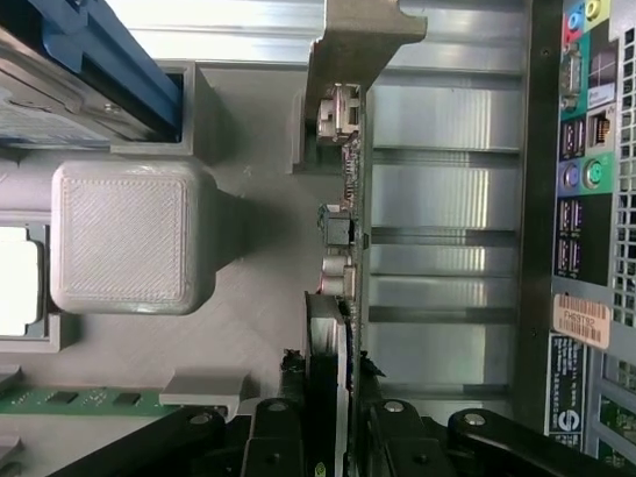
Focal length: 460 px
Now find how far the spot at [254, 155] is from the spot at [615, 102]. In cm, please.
15.3
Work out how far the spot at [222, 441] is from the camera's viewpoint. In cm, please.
9.8
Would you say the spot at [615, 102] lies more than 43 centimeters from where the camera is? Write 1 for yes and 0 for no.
0
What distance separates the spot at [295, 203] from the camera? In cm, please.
22.3
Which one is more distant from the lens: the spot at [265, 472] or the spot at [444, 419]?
spot at [444, 419]
